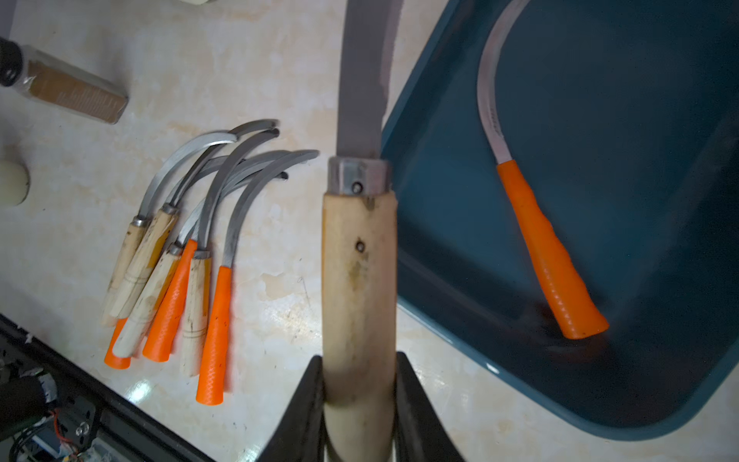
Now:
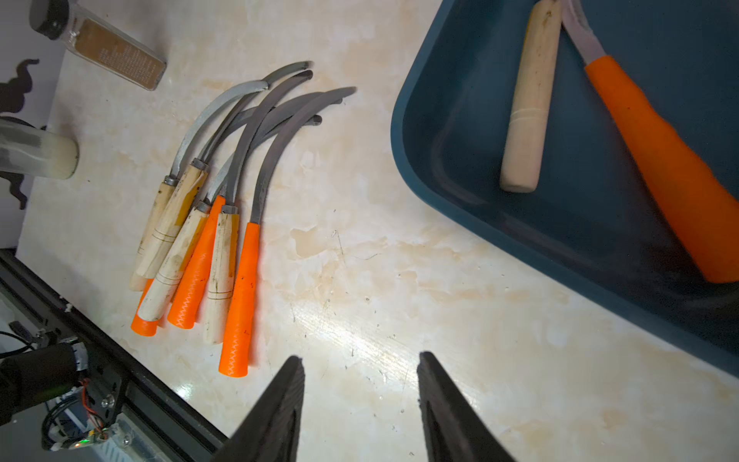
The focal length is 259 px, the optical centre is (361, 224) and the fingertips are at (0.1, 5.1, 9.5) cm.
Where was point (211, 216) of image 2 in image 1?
[183, 258]
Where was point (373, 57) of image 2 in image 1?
[333, 126]
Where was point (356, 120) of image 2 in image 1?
[318, 181]
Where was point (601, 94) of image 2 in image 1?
[506, 189]
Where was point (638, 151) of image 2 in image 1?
[529, 240]
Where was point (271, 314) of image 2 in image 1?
[244, 347]
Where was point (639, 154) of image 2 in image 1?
[530, 243]
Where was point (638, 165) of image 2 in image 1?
[528, 249]
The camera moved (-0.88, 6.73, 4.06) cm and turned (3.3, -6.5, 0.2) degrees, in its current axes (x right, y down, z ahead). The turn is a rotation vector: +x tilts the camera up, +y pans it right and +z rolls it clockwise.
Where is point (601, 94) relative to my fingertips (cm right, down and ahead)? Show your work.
Same point in image 1: (506, 189)
Lens distortion: small
With the camera's turn undone = (506, 189) rotated by (-3.3, 6.5, -0.2) degrees = (546, 201)
Disparity in y = 201 - 94 = 107 px
Pixels from centre = 201 - 224 = -23 px
Depth = (focal length * move down - pixels from centre * move ahead) / disparity = (259 * 6.73 - (-23) * 4.06) / 107 = (1743.07 - (-93.38)) / 107 = 1836.45 / 107 = 17.2 cm
Right of the camera: about 16.0 cm
Down from the camera: about -8.0 cm
Offset = (right, down, depth) - fingertips = (16.0, -8.0, 17.2) - (0.1, 5.1, 9.5) = (15.9, -13.1, 7.7) cm
Between the fingers? no
